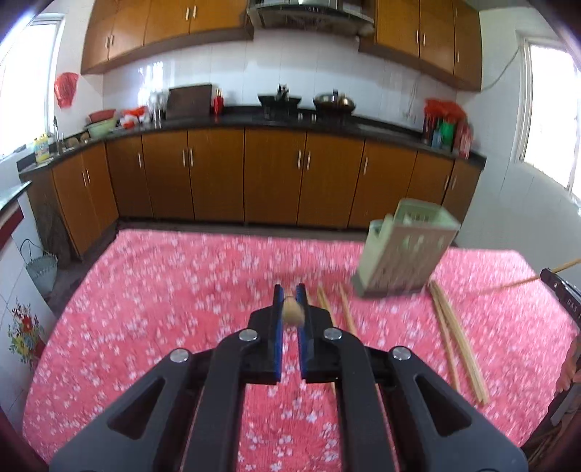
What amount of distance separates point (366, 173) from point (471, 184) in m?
1.028

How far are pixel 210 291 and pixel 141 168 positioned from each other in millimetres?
1493

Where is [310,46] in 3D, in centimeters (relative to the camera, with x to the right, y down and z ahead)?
(17.5, -155.6, 132.4)

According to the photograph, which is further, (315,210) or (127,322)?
(315,210)

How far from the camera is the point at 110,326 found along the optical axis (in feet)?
0.705

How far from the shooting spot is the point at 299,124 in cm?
122.9

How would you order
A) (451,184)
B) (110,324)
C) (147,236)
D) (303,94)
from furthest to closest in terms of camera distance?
(303,94) → (451,184) → (147,236) → (110,324)

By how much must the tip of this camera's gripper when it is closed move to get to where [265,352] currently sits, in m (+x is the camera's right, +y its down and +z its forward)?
(-0.008, 0.004, -0.063)

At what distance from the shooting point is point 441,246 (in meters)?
0.272

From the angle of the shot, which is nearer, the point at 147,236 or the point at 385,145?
the point at 147,236

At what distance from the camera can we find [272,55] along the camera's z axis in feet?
4.482

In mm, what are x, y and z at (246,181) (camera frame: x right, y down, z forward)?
(-280, -363, 1411)

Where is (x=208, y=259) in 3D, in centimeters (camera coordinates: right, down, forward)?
(-13.8, 3.8, 36.3)

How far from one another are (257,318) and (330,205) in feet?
4.905

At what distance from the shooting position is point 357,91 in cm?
153.9

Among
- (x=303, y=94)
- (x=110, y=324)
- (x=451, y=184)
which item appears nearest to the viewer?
(x=110, y=324)

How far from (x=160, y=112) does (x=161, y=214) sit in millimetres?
929

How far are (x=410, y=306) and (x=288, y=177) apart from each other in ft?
4.003

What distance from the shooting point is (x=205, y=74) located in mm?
1422

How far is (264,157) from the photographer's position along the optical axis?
1.325 m

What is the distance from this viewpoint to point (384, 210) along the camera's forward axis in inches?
61.04

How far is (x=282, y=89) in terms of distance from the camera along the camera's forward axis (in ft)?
3.910

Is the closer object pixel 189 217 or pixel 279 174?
pixel 279 174

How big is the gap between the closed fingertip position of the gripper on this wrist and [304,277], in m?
0.223

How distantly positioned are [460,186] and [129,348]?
2.090 metres

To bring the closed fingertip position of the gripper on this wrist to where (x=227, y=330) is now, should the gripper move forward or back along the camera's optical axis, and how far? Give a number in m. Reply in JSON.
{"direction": "forward", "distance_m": 0.124}

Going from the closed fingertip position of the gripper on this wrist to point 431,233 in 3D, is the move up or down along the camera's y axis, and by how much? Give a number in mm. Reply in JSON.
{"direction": "up", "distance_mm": 39}
